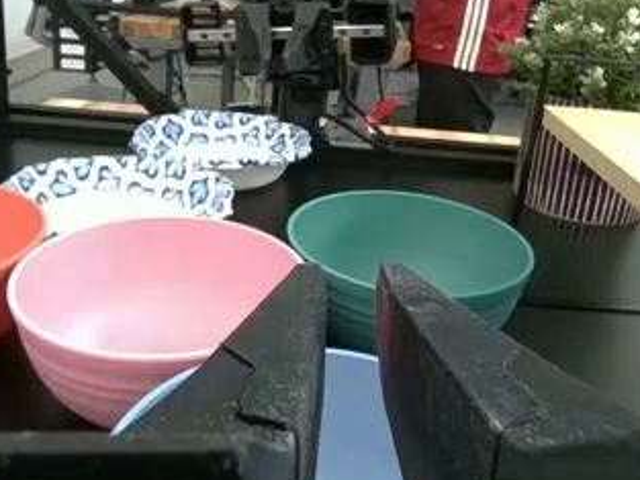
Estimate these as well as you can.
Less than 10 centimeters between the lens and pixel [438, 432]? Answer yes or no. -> yes
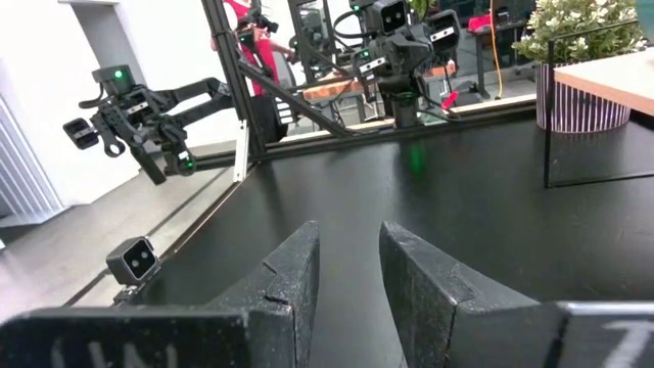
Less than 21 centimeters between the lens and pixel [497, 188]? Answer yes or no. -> no
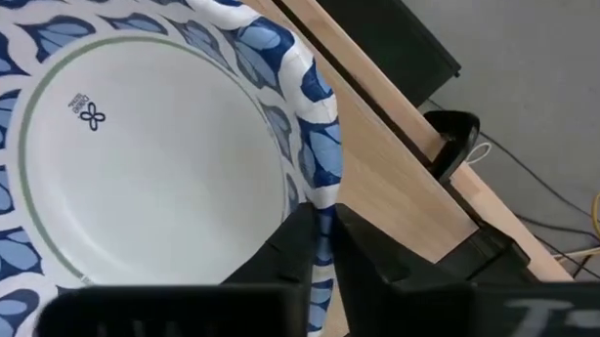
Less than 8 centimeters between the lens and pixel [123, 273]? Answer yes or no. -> no
